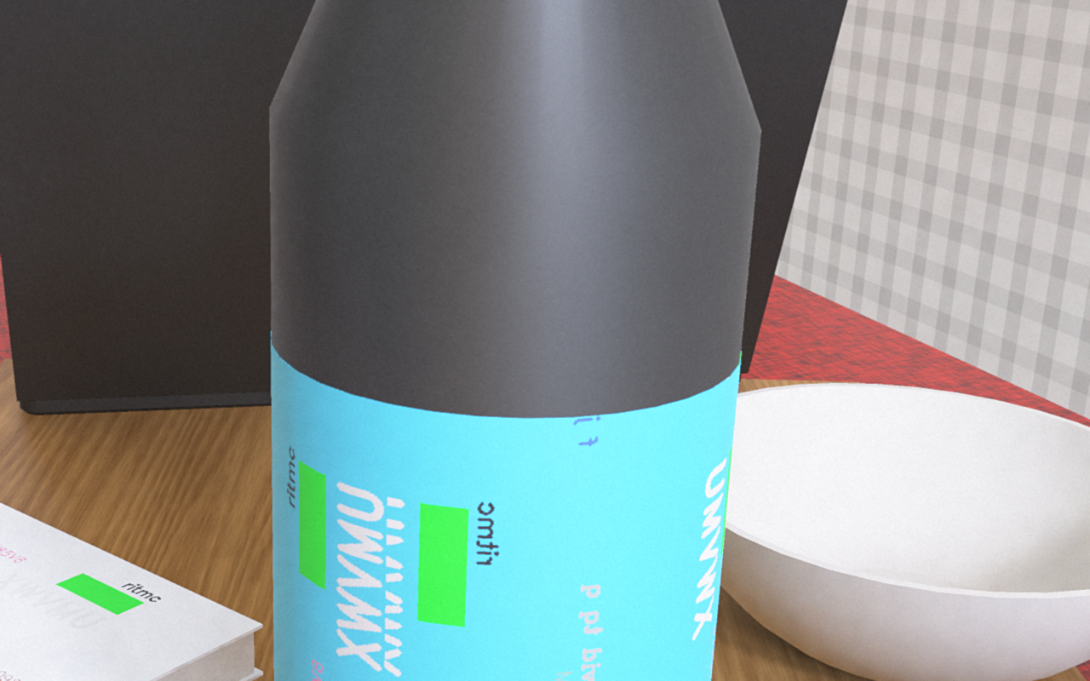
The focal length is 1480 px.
Q: Depth estimate for the bowl near (915, 523), please. (in cm) Digits only.
A: 51.2
Q: How far off is pixel (461, 499) from whoever took this picture (cm)? Digits only.
A: 21.0
Q: Please verify whether the lens is less than 12 cm from pixel (501, 425). Return a boolean.
A: false
Q: Where along the depth axis is pixel (1029, 399), counting from the camera (cm)? Digits only.
A: 68.9
